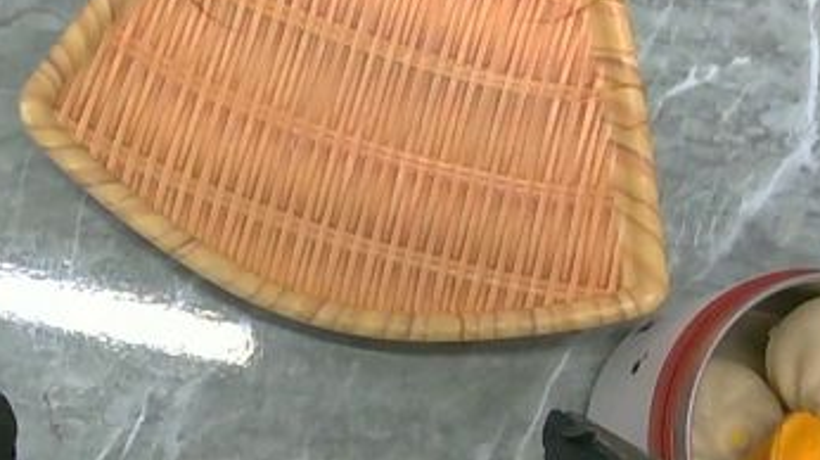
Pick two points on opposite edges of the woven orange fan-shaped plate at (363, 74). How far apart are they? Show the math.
Actual size ≈ 21.8 cm
Edge pixels: (25, 122), (626, 8)
Size in pixels = √((626 − 25)² + (122 − 8)²) = 612 px
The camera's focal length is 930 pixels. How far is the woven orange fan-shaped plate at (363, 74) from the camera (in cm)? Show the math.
Depth = focal length × actual size / size in pixels = 930 × 21.8 / 612 = 33.1 cm
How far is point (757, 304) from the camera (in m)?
0.313
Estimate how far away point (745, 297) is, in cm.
29.0
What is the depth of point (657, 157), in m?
0.376
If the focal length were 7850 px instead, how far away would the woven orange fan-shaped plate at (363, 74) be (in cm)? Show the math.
Depth = focal length × actual size / size in pixels = 7850 × 21.8 / 612 = 279.6 cm
